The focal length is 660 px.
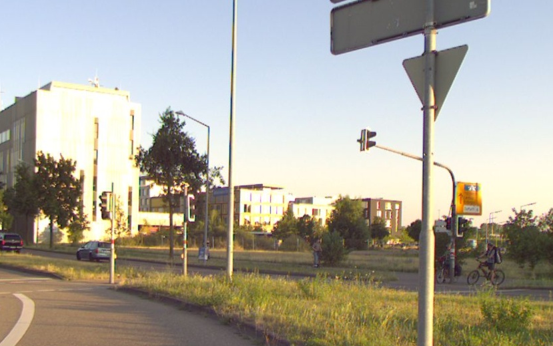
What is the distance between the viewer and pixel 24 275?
25.9m

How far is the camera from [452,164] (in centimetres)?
3156

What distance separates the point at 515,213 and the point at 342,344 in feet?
218

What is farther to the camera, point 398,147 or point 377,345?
point 398,147

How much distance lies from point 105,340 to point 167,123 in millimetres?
41875

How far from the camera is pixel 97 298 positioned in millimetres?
16667

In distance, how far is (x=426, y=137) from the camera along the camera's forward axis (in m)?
7.33

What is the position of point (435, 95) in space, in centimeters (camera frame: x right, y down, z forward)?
(169, -78, 738)

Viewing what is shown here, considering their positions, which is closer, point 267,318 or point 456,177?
point 267,318

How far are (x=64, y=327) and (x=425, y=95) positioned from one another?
291 inches

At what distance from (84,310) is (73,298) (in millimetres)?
2965

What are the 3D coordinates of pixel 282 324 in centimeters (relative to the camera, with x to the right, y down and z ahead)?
(9, 231, 1034)

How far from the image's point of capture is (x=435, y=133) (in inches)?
290

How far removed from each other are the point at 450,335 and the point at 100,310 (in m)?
7.82

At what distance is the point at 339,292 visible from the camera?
1620 centimetres

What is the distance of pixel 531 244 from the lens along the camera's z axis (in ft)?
124

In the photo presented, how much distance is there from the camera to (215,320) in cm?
1235

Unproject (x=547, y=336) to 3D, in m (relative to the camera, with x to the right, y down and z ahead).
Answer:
(3.84, 2.23, 9.50)

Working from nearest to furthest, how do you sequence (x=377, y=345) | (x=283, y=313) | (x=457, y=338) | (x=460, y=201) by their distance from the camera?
1. (x=377, y=345)
2. (x=457, y=338)
3. (x=283, y=313)
4. (x=460, y=201)

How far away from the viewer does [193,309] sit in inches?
554

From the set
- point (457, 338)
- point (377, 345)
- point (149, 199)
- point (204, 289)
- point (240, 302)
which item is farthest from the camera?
point (149, 199)

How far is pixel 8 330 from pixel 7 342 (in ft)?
4.48

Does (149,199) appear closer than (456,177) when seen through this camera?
No
